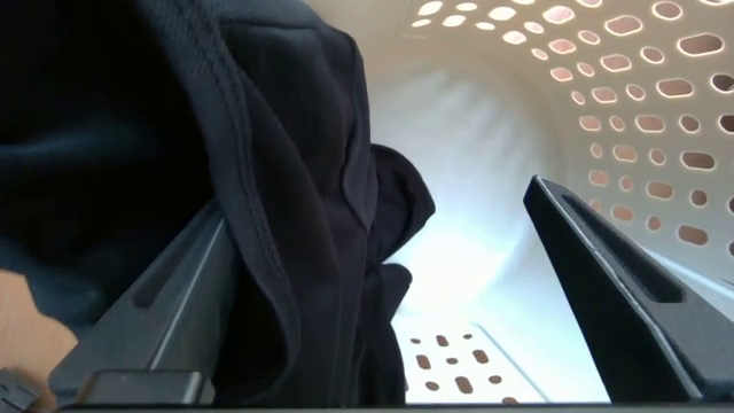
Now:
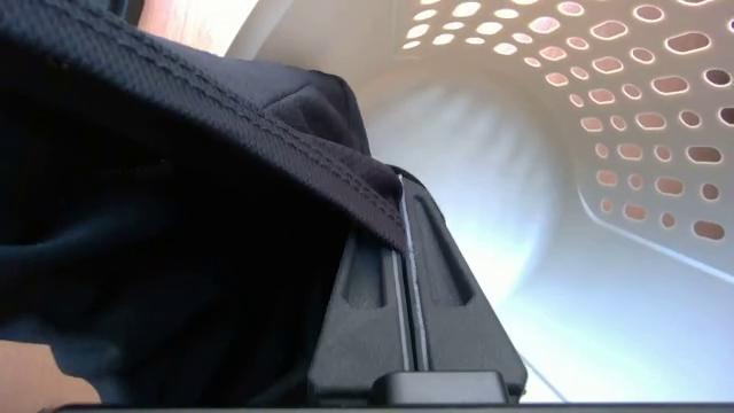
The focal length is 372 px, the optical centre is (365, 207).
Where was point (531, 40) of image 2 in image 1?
[542, 31]
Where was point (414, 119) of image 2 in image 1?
[414, 102]
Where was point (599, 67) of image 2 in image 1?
[606, 64]
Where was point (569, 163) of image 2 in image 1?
[562, 163]
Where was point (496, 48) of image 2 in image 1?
[505, 36]
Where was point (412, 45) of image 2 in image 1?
[422, 23]
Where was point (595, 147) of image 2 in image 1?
[591, 146]
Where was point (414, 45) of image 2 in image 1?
[424, 23]
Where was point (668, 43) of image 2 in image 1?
[680, 43]
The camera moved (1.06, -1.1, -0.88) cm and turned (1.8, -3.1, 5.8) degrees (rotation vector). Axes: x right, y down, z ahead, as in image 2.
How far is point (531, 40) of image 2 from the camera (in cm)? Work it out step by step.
In image 1: (542, 31)
Lens distortion: small
Without the rotation = (542, 31) rotated by (-1.8, 3.1, -5.8) degrees = (546, 23)
Parallax in y = 23 - 40 = -17 px
Pixels from centre = 23 - 207 = -184 px
Depth = (focal length * move down - pixels from centre * move ahead) / parallax = (372 * (-1.1) - (-184) * (-0.88)) / (-17) = (-409.2 - 161.92) / (-17) = -571.12 / (-17) = 33.6 cm
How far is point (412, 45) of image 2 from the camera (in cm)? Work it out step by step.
In image 1: (422, 23)
Lens distortion: small
Without the rotation = (422, 23) rotated by (-1.8, 3.1, -5.8) degrees = (423, 30)
Parallax in y = 30 - 45 = -15 px
Pixels from centre = 30 - 207 = -177 px
Depth = (focal length * move down - pixels from centre * move ahead) / parallax = (372 * (-1.1) - (-177) * (-0.88)) / (-15) = (-409.2 - 155.76) / (-15) = -564.96 / (-15) = 37.7 cm
